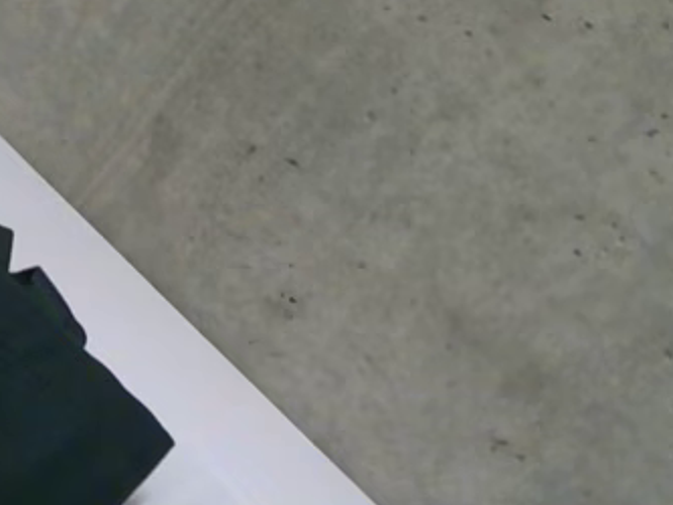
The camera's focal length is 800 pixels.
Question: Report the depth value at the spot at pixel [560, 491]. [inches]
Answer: About 25.9 in from the camera.

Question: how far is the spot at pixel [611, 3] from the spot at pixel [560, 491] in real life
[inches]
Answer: Estimated: 15.2 in.

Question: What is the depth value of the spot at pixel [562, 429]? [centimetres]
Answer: Roughly 65.5 cm from the viewpoint.

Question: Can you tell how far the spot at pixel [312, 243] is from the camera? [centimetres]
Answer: Close to 68.6 cm.

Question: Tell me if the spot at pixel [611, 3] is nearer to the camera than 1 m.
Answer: Yes.

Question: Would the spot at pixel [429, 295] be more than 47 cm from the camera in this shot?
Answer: Yes.

